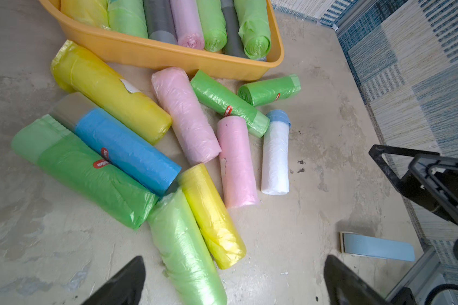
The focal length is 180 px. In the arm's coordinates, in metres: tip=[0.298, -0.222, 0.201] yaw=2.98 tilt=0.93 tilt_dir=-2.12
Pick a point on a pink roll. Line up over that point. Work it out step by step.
Pink roll: pixel (170, 81)
Spot straight below the gripper: (184, 247)
Gap right in the image ≈ -0.038 m
Gap up in the image ≈ 0.200 m
Image right, in the arm's axes = (cos(yaw), sin(yaw)) = (cos(2.98), sin(2.98)) = (-0.987, 0.161)
Image up, in the arm's axes = (-sin(yaw), cos(yaw)) = (-0.161, -0.987)
Move = gap right × image right + gap up × image up = -0.038 × (-0.987, 0.161) + 0.200 × (-0.161, -0.987) = (0.005, -0.204) m
Goal = tip + move = (0.298, -0.222) + (0.005, -0.204) = (0.303, -0.426) m
Distance to move = √(0.005² + (-0.204)²) = 0.204 m
Lined up already (within 0.02 m)? 0.204 ≥ 0.02, so no
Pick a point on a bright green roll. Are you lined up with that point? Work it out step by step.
Bright green roll: pixel (44, 142)
Spot straight below the gripper: (184, 247)
Gap right in the image ≈ -0.144 m
Gap up in the image ≈ 0.094 m
Image right, in the arm's axes = (cos(yaw), sin(yaw)) = (cos(2.98), sin(2.98)) = (-0.987, 0.161)
Image up, in the arm's axes = (-sin(yaw), cos(yaw)) = (-0.161, -0.987)
Move = gap right × image right + gap up × image up = -0.144 × (-0.987, 0.161) + 0.094 × (-0.161, -0.987) = (0.127, -0.116) m
Goal = tip + move = (0.298, -0.222) + (0.127, -0.116) = (0.425, -0.338) m
Distance to move = √(0.127² + (-0.116)²) = 0.172 m
Lined up (within 0.02 m)? 0.172 ≥ 0.02, so no
